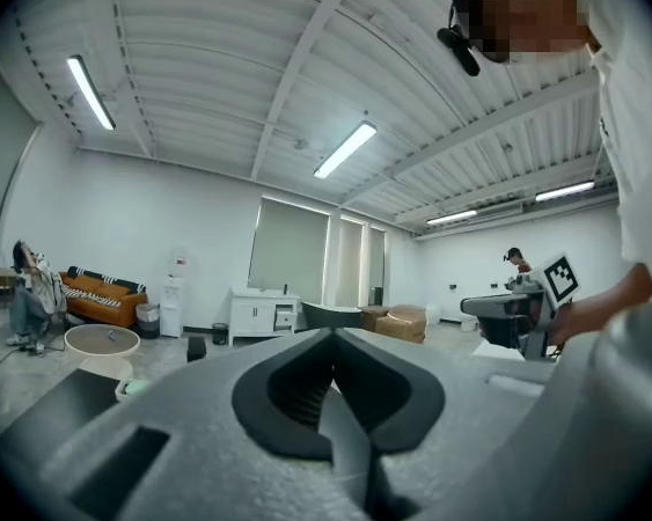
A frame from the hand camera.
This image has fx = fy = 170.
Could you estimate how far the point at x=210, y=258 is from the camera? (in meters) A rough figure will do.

Depth: 2.66 m.

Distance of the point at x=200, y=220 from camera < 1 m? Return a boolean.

false

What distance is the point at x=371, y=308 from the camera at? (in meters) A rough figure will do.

The camera is 3.54 m from the point at x=371, y=308.

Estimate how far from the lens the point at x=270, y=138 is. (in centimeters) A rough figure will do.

I'd say 203 cm.

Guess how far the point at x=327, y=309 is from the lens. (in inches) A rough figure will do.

It's 112 in away.

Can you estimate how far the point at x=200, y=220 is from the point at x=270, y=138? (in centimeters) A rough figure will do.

That's roughly 178 cm.

